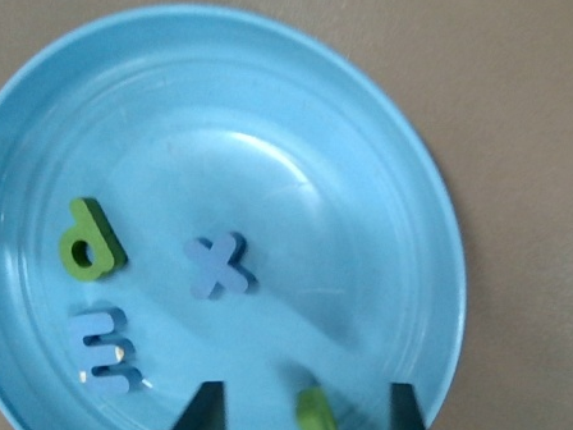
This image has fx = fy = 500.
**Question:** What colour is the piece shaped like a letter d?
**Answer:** It is green.

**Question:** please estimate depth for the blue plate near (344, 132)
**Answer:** Estimated at 179 mm.

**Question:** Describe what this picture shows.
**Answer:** A blue plate on a brownish surface holds a few small blue and green letter shapes, with the dark tips of a gripper and part of a green object at the bottom edge.

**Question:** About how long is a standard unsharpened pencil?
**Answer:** A standard unsharpened pencil is about 19 centimetres long.

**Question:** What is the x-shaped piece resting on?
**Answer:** It is resting on a plate.

